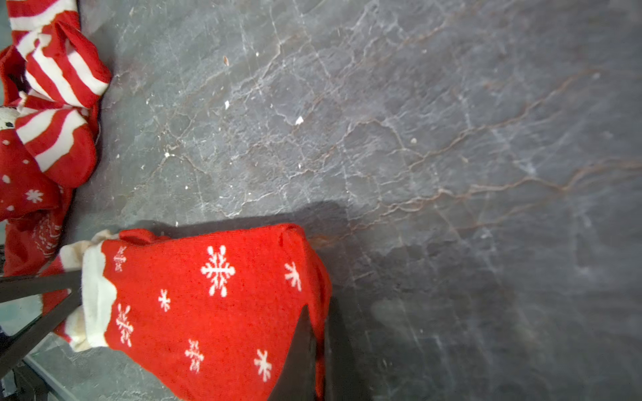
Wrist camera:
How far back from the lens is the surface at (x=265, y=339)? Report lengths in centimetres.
Roughly 10.5 centimetres from the viewpoint.

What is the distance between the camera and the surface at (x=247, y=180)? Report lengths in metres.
It's roughly 0.128 metres from the lens.

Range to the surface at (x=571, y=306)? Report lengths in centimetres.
I'd estimate 6.9 centimetres.

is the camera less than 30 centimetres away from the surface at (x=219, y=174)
yes

